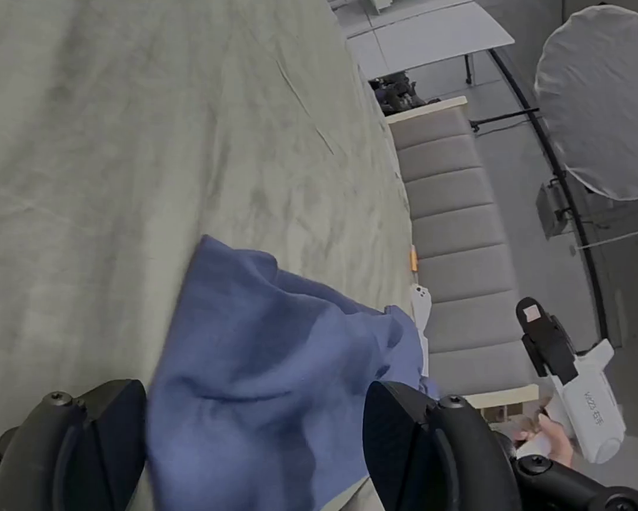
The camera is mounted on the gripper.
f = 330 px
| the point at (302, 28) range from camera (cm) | 40 |
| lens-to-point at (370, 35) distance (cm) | 308 |
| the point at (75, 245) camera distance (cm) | 8 |
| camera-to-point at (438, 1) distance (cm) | 291 |
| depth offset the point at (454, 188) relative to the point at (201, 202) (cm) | 106 |
